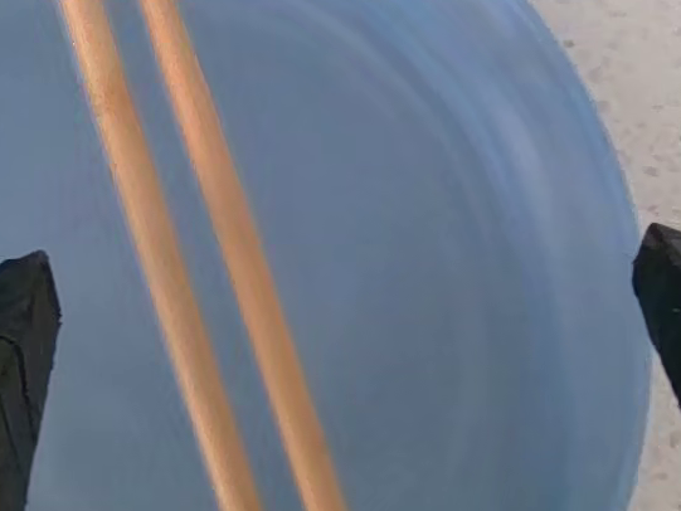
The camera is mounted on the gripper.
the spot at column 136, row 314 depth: 16.8 cm
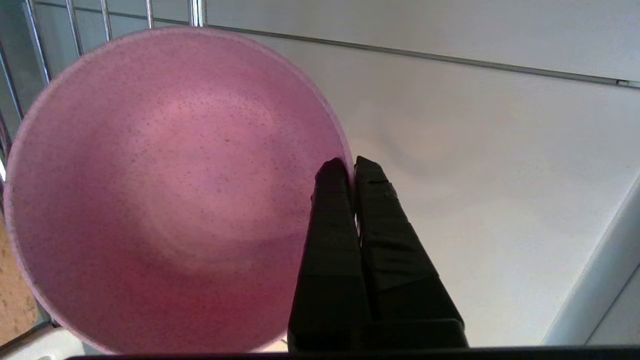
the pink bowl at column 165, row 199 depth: 16.0 cm
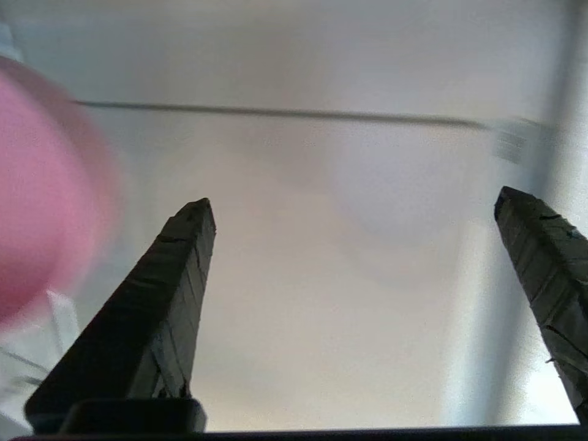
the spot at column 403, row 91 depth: 19.2 cm
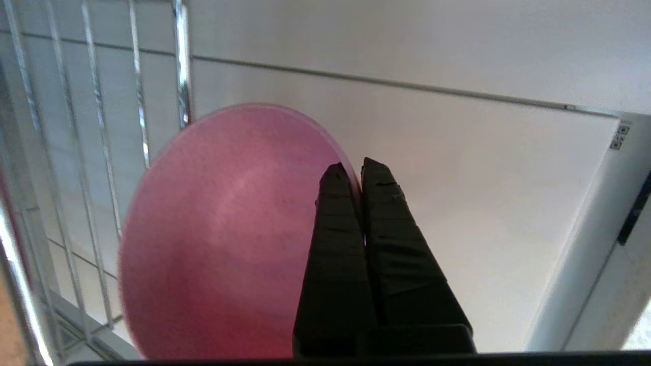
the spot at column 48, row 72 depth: 39.6 cm
